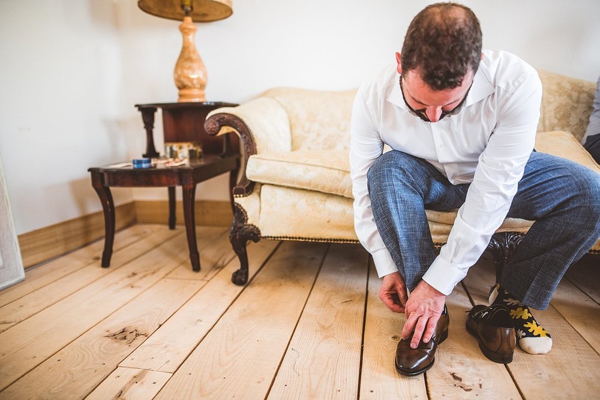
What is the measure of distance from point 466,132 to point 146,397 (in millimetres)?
1003

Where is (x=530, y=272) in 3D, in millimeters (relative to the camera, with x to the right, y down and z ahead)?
(615, 194, 1012)

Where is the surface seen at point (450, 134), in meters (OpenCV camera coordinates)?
(0.39, -0.17, 0.98)

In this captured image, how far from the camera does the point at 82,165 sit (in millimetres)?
1991

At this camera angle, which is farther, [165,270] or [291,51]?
[291,51]

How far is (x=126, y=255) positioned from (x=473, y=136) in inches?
62.8

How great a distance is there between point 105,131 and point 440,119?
6.46 feet

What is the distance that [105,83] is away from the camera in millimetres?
2152

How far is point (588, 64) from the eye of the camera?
5.90 feet

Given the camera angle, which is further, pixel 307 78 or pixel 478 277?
pixel 307 78

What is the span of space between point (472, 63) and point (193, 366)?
95 cm

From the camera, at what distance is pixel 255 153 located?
145 cm

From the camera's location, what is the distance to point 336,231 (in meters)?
1.36

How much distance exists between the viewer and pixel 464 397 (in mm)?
849

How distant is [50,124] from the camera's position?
179cm

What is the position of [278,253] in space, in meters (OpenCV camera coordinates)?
(-0.11, 0.26, 1.83)

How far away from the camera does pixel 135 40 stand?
2.25 m

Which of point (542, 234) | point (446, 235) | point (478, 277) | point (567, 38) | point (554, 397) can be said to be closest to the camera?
point (554, 397)

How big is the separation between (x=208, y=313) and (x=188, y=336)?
0.14m

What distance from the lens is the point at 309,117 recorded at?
191 centimetres

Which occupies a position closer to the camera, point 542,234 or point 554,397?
point 554,397

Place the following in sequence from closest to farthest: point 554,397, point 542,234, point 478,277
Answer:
point 554,397
point 542,234
point 478,277

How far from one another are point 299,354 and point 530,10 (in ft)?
6.22
